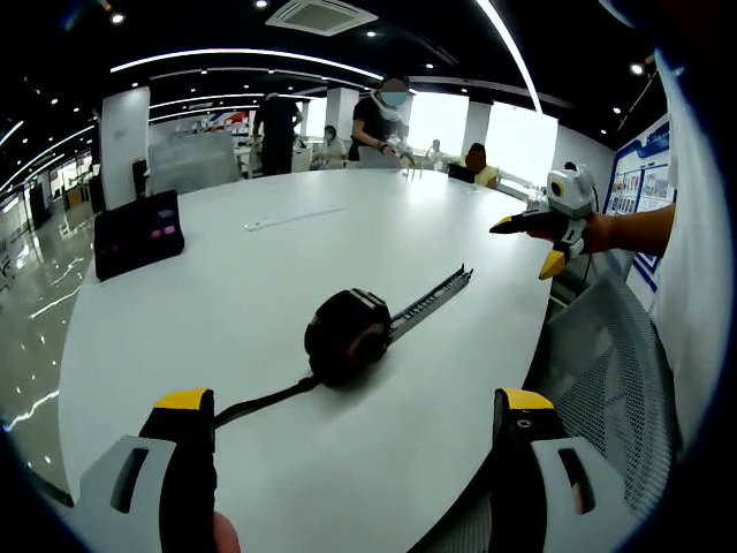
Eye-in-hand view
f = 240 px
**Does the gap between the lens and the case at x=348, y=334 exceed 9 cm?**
yes

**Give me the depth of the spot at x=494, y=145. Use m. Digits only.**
4.292

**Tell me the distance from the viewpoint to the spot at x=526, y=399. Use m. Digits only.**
0.083

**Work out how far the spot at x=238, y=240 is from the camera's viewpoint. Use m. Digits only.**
0.486

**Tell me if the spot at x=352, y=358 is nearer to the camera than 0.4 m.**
yes

